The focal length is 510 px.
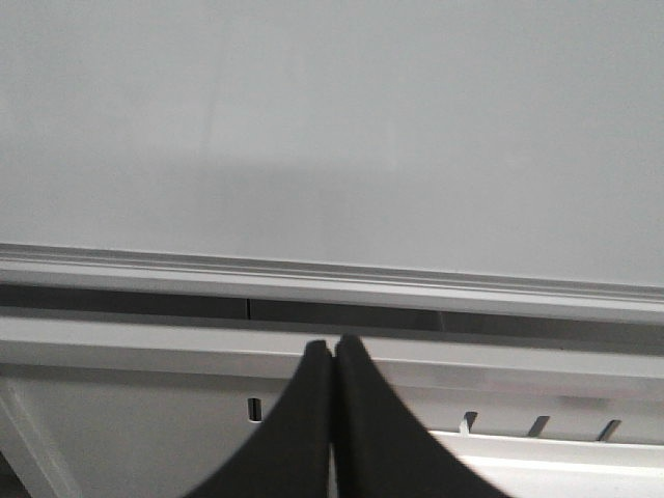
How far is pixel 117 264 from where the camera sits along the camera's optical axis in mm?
240

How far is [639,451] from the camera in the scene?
301 mm

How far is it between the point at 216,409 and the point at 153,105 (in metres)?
0.192

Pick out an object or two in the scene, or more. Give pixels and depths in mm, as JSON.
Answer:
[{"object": "rail", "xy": [332, 278], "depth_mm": 227}]

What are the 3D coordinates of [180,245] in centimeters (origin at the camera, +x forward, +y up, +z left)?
(24.9, -0.4, 7.6)

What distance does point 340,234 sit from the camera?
0.249m

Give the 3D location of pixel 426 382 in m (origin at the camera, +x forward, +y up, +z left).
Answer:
(0.280, -0.079, -0.050)

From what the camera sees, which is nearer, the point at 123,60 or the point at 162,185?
the point at 123,60

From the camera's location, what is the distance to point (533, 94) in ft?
0.716

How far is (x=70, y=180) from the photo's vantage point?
0.226 meters

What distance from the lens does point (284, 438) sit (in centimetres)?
7.5

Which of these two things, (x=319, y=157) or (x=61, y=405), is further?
(x=61, y=405)

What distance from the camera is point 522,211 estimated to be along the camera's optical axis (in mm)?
247

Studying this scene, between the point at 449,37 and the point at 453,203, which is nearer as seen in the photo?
the point at 449,37

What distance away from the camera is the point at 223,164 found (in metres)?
0.225

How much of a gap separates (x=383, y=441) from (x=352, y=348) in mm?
34

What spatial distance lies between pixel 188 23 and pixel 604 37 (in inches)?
6.63

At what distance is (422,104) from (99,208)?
153 mm
